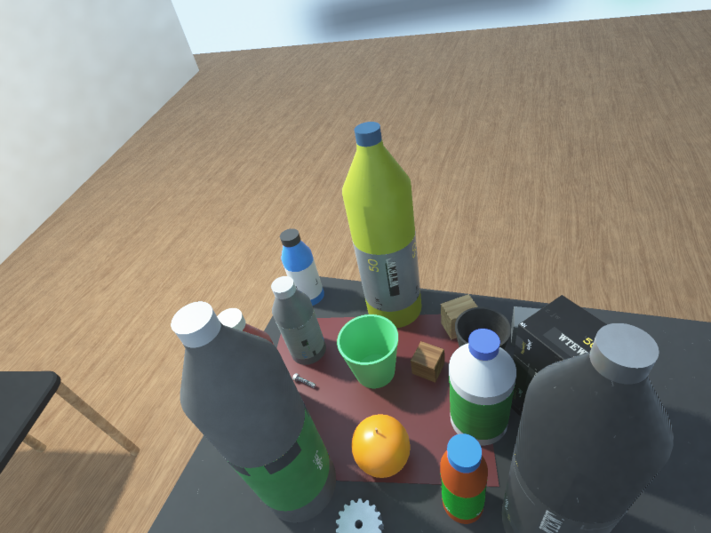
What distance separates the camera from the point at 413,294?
2.048 feet

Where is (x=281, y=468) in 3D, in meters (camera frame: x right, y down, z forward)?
(-0.068, 0.186, 0.387)

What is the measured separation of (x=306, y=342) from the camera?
1.964 ft

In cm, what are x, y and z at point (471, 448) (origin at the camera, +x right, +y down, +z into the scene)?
(10.4, 16.3, 37.7)

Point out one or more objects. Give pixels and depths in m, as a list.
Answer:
- cup [369, 347]: 0.613 m
- bottle [482, 387]: 0.429 m
- cube [427, 361]: 0.562 m

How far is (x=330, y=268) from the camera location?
1975 mm

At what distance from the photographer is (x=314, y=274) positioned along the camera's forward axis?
688 mm

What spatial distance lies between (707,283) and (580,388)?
176.9 cm

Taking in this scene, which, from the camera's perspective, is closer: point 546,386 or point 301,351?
point 546,386

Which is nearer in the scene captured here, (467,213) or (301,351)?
(301,351)

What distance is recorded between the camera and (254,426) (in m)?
0.333

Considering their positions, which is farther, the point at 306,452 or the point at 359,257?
the point at 359,257

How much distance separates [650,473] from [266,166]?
2.809m

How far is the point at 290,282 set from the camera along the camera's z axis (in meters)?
0.554

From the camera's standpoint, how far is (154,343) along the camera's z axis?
181.0 centimetres

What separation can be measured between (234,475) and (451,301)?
372 mm

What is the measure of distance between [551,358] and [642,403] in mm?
174

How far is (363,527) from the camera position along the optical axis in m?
0.447
